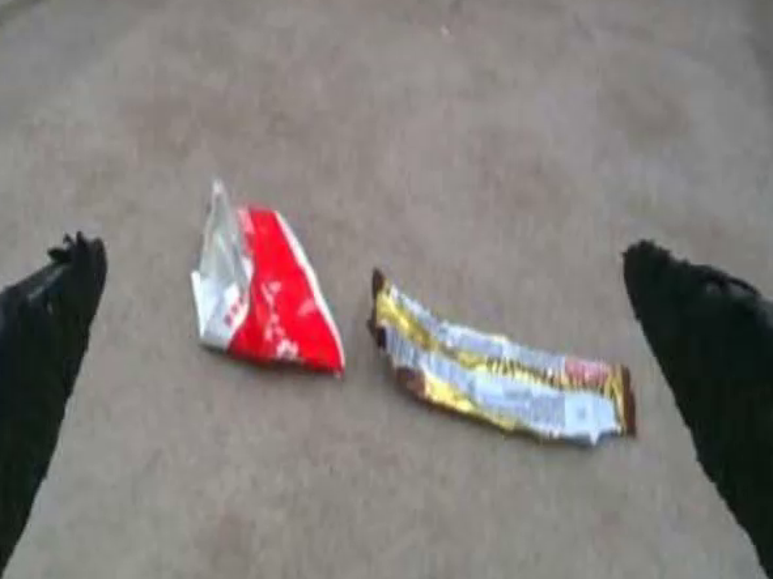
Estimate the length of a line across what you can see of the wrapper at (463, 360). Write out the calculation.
Actual size: about 19.5 cm
Edge pixels: (370, 324), (635, 427)
Size in the image = sqrt((635 - 370)^2 + (427 - 324)^2) = 284 px
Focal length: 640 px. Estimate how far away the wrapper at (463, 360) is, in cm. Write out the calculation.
Depth = focal length * actual size / size in the image = 640 * 19.5 / 284 = 43.9 cm
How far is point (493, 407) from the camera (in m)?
0.451
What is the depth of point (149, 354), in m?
0.475
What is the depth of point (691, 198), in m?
0.647
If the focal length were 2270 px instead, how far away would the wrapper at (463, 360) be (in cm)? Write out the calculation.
Depth = focal length * actual size / size in the image = 2270 * 19.5 / 284 = 155.9 cm
